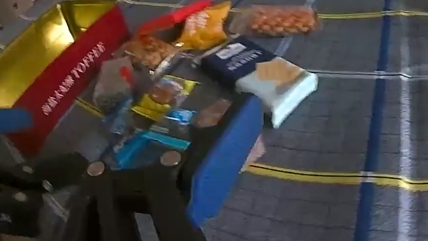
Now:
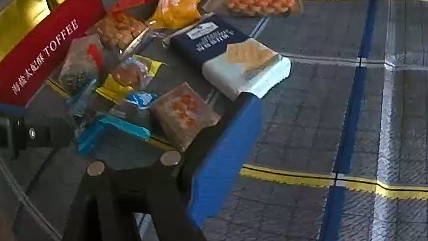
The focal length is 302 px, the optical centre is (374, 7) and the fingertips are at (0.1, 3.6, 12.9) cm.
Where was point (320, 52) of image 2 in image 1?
[342, 67]
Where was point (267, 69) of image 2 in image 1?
[296, 84]
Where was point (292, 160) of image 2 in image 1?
[325, 162]
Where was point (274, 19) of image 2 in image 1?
[297, 38]
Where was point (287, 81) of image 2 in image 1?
[315, 95]
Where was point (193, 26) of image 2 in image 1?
[222, 47]
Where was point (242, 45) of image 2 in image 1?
[271, 63]
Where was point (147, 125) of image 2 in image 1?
[189, 138]
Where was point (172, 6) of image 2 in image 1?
[199, 28]
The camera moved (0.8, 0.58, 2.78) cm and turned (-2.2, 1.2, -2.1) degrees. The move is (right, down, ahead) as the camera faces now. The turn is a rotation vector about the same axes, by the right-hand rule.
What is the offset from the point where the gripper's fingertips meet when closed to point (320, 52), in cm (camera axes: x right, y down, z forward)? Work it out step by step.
In image 1: (342, 67)
Lens distortion: small
Corrected for the turn = (342, 67) rotated by (2.2, -1.2, 2.1) degrees = (334, 54)
Disparity in x = 334 - 320 = 14 px
Pixels from centre = 334 - 374 = -40 px
Depth = (focal length * move right - pixels from centre * move ahead) / disparity = (302 * 0.8 - (-40) * 2.78) / 14 = (241.6 - (-111.2)) / 14 = 352.8 / 14 = 25.2 cm
Right of the camera = (x - centre x) * depth / focal length = (320 - 374) * 25.2 / 302 = -4.5 cm
Down from the camera = (y - centre y) * depth / focal length = (52 - 7) * 25.2 / 302 = 3.8 cm
Offset = (right, down, depth) - fingertips = (-4.5, 3.8, 25.2) - (0.1, 3.6, 12.9) = (-4.6, 0.2, 12.3) cm
Between the fingers? no
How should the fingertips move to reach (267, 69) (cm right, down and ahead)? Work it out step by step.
In image 1: (296, 84)
Lens distortion: too large to triangulate
Depth by eye: about 20.5 cm
Right of the camera: about -7.8 cm
Down from the camera: about 4.4 cm
Offset = (right, down, depth) - fingertips = (-7.8, 4.4, 20.5) - (0.1, 3.6, 12.9) = (-7.9, 0.8, 7.6) cm
Between the fingers? no
